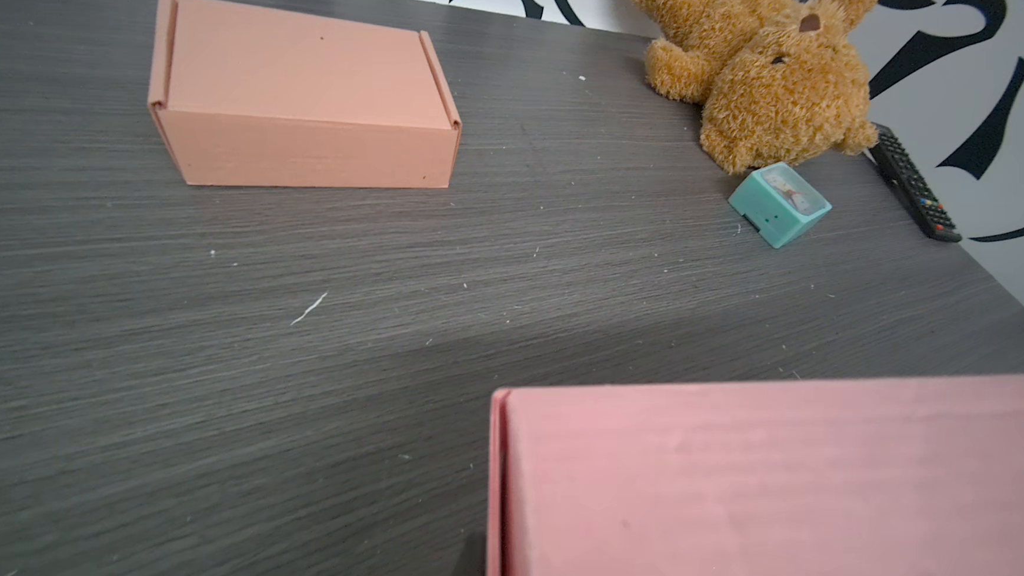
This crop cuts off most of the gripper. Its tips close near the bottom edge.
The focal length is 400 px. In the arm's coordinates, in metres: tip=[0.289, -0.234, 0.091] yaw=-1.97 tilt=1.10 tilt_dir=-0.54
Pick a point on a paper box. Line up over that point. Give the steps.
Paper box: pixel (769, 540)
Spot straight below the gripper: (496, 560)
Error right in the picture ≈ 0.032 m
Error up in the picture ≈ -0.003 m
Picture right, in the arm's axes = (cos(yaw), sin(yaw)) = (cos(-1.97), sin(-1.97)) = (-0.389, -0.921)
Picture up, in the arm's axes = (-sin(yaw), cos(yaw)) = (0.921, -0.389)
Move = error right × picture right + error up × picture up = 0.032 × (-0.389, -0.921) + (-0.003) × (0.921, -0.389) = (-0.015, -0.028) m
New position = tip + move = (0.289, -0.234) + (-0.015, -0.028) = (0.274, -0.262) m
Distance to move = √((-0.015)² + (-0.028)²) = 0.032 m
Lined up already (within 0.02 m)? 0.032 ≥ 0.02, so no
